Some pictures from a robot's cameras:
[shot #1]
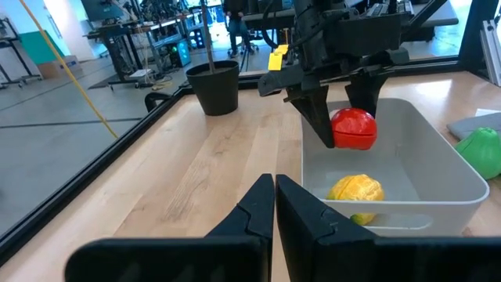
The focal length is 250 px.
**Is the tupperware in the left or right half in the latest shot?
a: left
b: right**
b

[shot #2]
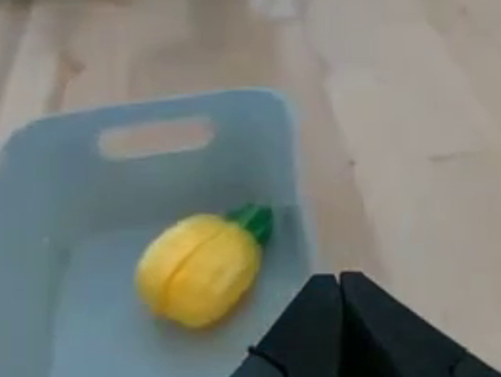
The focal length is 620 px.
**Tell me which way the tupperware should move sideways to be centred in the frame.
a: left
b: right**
b

